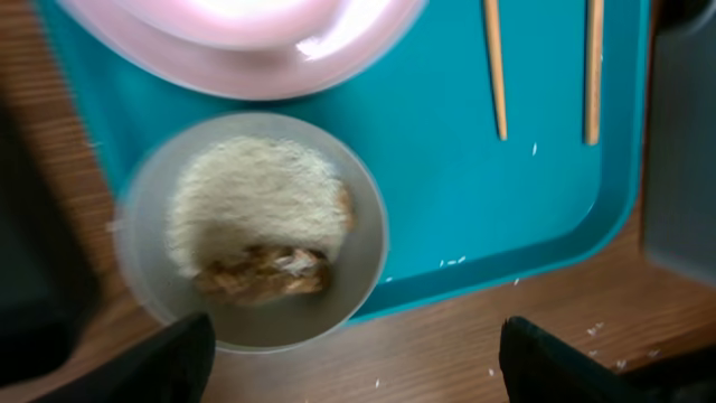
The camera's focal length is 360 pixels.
[request] If you measured straight from point (441, 225) to point (330, 386) with a ruler, what would you get, in cm? Round it.
[reply] 14 cm
[request] Guess how far point (204, 64) is from the lens. Give it in cm. Round it.
[reply] 17 cm
[request] Which of these is closer to the viewer: point (481, 132) or point (214, 76)?
[reply] point (214, 76)
[request] Tell me the distance between the camera and point (179, 177). Give it in cm. Round it.
[reply] 19 cm
